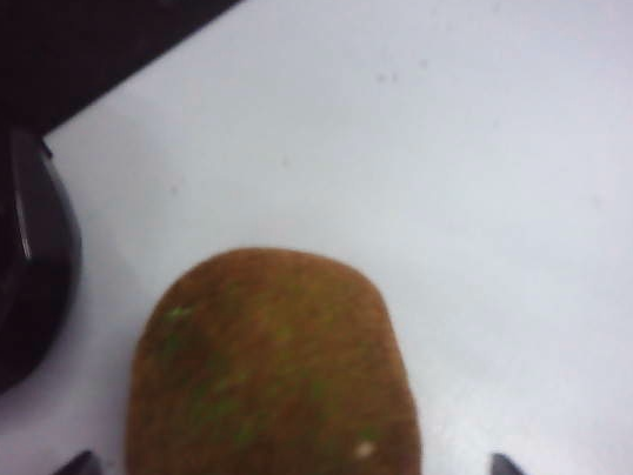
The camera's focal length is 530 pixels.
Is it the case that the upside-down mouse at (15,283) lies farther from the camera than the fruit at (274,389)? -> yes
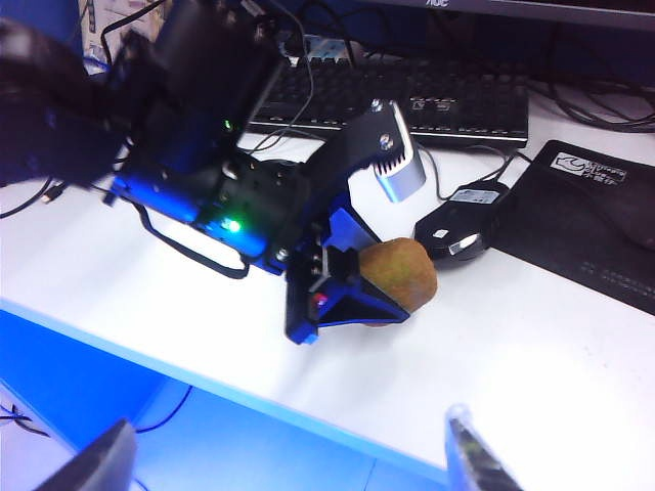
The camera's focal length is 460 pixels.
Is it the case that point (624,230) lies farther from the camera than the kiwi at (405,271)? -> yes
